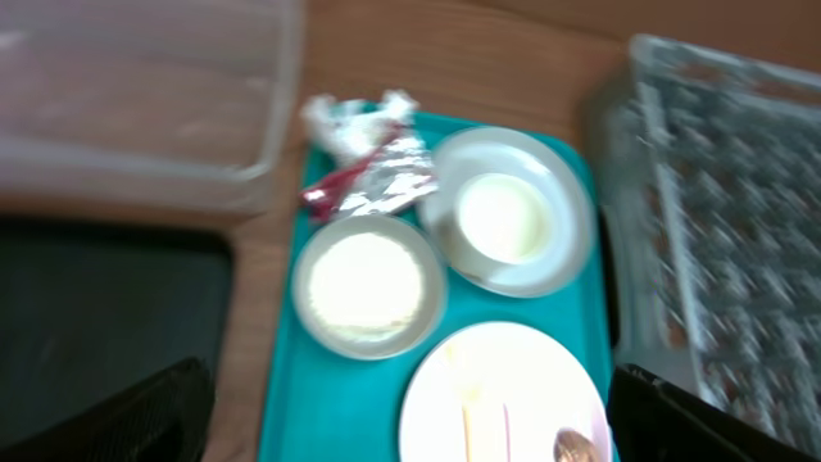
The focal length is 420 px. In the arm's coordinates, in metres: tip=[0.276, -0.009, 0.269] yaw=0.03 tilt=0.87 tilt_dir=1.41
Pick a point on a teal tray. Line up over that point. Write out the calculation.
Teal tray: at (335, 393)
Spot straight below the gripper: (333, 397)
Offset right in the picture ≈ 0.001 m
Offset up in the picture ≈ 0.003 m
Picture right, in the arm's axes = (cos(yaw), sin(yaw)) = (cos(0.03), sin(0.03)) = (1.000, 0.030)
Picture up, in the arm's axes = (-sin(yaw), cos(yaw)) = (-0.030, 1.000)
Move = offset right × picture right + offset up × picture up = 0.001 × (1.000, 0.030) + 0.003 × (-0.030, 1.000) = (0.001, 0.003) m
Target = tip + move = (0.276, -0.009) + (0.001, 0.003) = (0.277, -0.006) m
Distance to move = √(0.001² + 0.003²) = 0.003 m
Lined up before the move (within 0.02 m)? 0.003 < 0.02, so yes
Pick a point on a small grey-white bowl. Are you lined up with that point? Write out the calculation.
Small grey-white bowl: at (363, 348)
Spot straight below the gripper: (333, 397)
Offset right in the picture ≈ 0.021 m
Offset up in the picture ≈ 0.038 m
Picture right, in the arm's axes = (cos(yaw), sin(yaw)) = (cos(0.03), sin(0.03)) = (1.000, 0.030)
Picture up, in the arm's axes = (-sin(yaw), cos(yaw)) = (-0.030, 1.000)
Move = offset right × picture right + offset up × picture up = 0.021 × (1.000, 0.030) + 0.038 × (-0.030, 1.000) = (0.020, 0.039) m
Target = tip + move = (0.276, -0.009) + (0.020, 0.039) = (0.296, 0.030) m
Distance to move = √(0.020² + 0.039²) = 0.044 m
Lined up (within 0.02 m)? 0.044 ≥ 0.02, so no
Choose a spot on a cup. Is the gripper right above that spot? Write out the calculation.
Cup: at (503, 223)
Spot straight below the gripper: (333, 397)
Offset right in the picture ≈ 0.120 m
Offset up in the picture ≈ 0.130 m
Picture right, in the arm's axes = (cos(yaw), sin(yaw)) = (cos(0.03), sin(0.03)) = (1.000, 0.030)
Picture up, in the arm's axes = (-sin(yaw), cos(yaw)) = (-0.030, 1.000)
Move = offset right × picture right + offset up × picture up = 0.120 × (1.000, 0.030) + 0.130 × (-0.030, 1.000) = (0.116, 0.134) m
Target = tip + move = (0.276, -0.009) + (0.116, 0.134) = (0.392, 0.125) m
Distance to move = √(0.116² + 0.134²) = 0.177 m
Lined up (within 0.02 m)? 0.177 ≥ 0.02, so no
